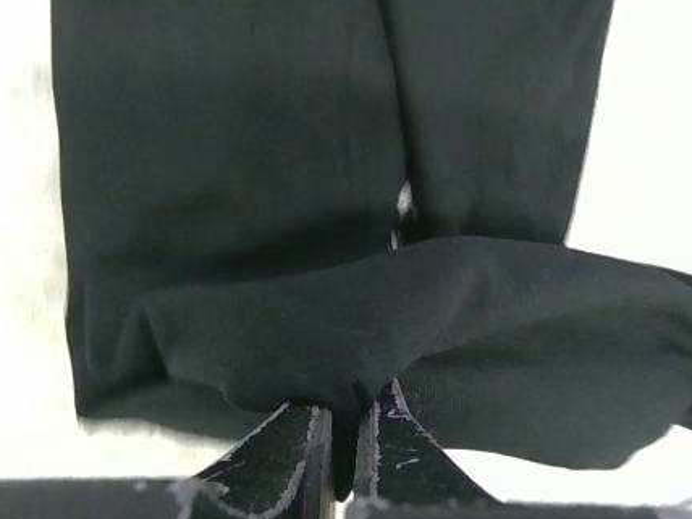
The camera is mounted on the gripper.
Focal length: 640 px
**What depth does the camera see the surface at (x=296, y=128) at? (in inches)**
About 10.0 in from the camera.

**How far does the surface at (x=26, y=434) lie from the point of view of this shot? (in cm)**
The depth is 24.0 cm.

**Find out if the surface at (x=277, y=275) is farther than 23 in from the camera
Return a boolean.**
false

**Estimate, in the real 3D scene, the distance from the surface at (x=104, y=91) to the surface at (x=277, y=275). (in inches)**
That's roughly 3.6 in.

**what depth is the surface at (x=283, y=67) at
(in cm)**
It's roughly 24.5 cm from the lens.

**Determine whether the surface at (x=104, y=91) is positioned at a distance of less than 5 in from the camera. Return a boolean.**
false

